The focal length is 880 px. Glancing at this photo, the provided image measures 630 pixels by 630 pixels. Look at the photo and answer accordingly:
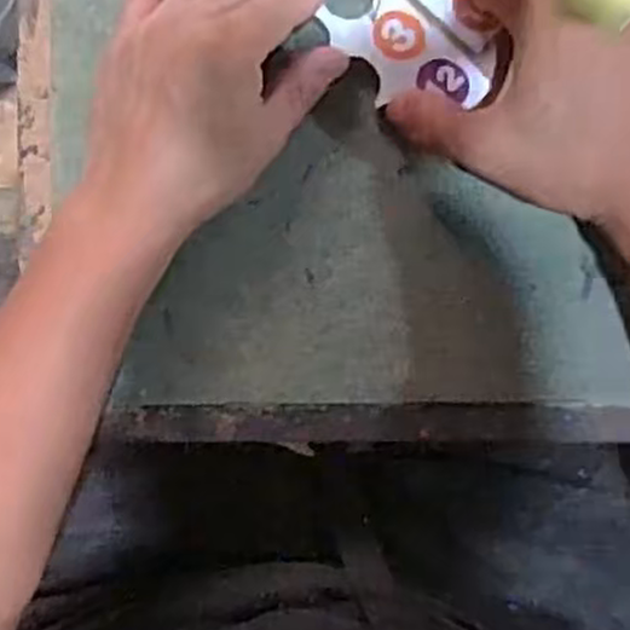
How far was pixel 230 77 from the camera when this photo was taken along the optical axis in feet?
1.28

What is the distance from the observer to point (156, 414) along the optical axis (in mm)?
446

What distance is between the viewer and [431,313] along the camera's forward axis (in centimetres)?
45.0

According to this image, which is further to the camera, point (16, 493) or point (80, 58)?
point (80, 58)

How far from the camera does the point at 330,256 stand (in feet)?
1.46

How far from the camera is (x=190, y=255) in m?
0.44

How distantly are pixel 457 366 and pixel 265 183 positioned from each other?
132 millimetres

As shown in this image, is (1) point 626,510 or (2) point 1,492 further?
(1) point 626,510

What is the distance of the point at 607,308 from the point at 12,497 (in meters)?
0.29

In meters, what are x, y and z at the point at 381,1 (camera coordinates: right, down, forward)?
(0.031, -0.156, 0.444)

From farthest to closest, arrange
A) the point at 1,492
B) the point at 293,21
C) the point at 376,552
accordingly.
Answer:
the point at 376,552 → the point at 293,21 → the point at 1,492

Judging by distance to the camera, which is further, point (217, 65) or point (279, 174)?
point (279, 174)

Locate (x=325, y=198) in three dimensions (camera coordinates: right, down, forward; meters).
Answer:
(0.004, -0.058, 0.445)

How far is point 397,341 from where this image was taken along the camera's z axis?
17.60 inches

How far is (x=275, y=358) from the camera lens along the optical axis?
445 mm

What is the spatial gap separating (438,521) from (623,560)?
0.10 metres

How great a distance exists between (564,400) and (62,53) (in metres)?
0.31

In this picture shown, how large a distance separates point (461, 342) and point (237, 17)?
0.627 feet

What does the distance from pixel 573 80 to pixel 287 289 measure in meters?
0.16

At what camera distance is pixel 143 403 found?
0.44 meters

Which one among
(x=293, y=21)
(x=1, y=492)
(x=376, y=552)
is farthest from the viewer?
(x=376, y=552)

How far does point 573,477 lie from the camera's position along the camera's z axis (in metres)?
0.53

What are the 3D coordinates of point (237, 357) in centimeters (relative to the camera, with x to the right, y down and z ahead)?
(-4.0, 2.1, 44.5)
